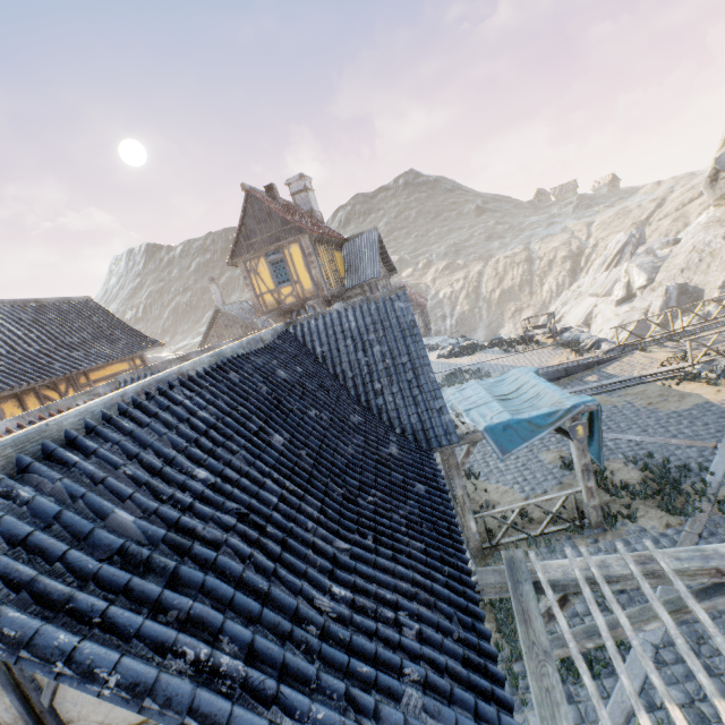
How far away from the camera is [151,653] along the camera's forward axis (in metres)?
1.83

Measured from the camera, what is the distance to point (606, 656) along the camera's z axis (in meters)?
5.81

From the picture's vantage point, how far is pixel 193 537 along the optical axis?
2.51 meters

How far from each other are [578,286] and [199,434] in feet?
199

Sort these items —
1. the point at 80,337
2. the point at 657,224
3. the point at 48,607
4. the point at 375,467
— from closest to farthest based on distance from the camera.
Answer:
1. the point at 48,607
2. the point at 375,467
3. the point at 80,337
4. the point at 657,224

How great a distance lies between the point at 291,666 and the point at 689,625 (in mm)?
7268

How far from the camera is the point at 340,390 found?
752 centimetres

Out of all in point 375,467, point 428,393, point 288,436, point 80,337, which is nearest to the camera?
point 288,436

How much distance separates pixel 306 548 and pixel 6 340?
13.5m

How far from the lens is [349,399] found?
7383mm

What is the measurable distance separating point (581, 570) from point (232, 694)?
386 centimetres

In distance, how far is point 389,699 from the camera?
227 cm

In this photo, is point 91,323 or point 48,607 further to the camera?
point 91,323

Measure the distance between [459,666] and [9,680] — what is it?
331 cm

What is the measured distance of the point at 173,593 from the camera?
2.08 metres

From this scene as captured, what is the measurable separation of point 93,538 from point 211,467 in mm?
1124

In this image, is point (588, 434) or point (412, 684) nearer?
point (412, 684)

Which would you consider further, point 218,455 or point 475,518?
point 475,518

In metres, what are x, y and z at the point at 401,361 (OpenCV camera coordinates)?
(0.85, -0.01, 7.86)

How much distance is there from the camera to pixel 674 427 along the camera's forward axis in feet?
35.7

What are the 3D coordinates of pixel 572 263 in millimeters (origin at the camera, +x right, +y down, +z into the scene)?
(34836, -16432, 60094)

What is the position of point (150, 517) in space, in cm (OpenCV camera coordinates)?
(-144, 105, 246)

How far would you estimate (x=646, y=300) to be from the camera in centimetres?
3691
